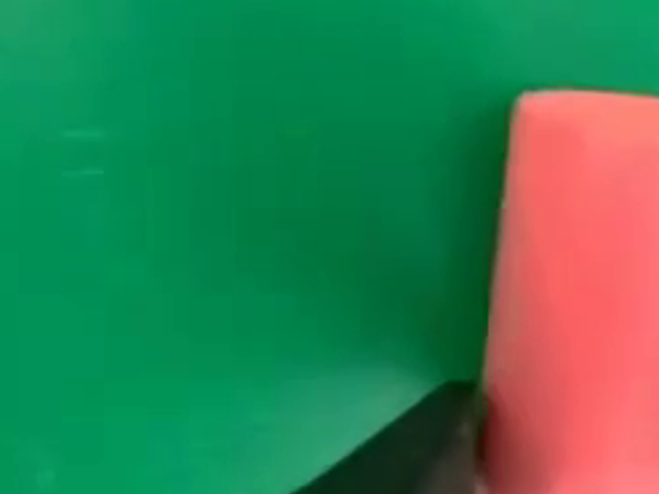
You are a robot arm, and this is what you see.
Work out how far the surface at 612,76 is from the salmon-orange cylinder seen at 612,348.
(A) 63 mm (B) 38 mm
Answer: (B)
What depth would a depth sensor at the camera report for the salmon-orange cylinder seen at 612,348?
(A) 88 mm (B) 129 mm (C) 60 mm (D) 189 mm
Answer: (A)
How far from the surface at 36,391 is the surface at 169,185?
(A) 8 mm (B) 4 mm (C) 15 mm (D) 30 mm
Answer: (D)
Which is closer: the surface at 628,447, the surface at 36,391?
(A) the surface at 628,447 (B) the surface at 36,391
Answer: (A)
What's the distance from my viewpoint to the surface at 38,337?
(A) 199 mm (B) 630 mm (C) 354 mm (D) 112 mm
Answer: (D)
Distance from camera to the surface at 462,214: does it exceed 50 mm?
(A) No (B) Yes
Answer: (B)
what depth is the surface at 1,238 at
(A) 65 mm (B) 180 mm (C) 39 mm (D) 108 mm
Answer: (D)
